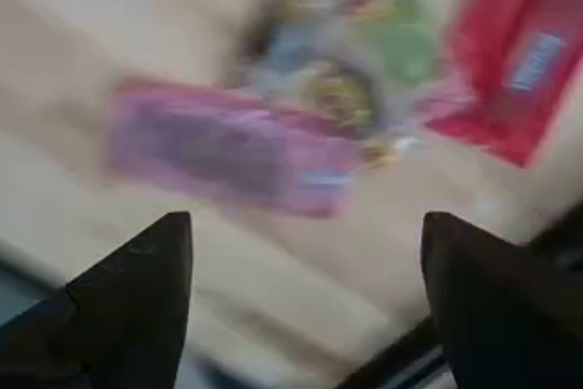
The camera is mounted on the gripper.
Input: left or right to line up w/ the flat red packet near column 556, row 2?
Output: Pretty sure it's right.
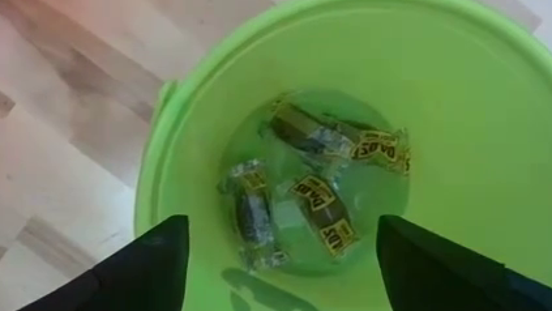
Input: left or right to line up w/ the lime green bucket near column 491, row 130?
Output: Pretty sure it's right.
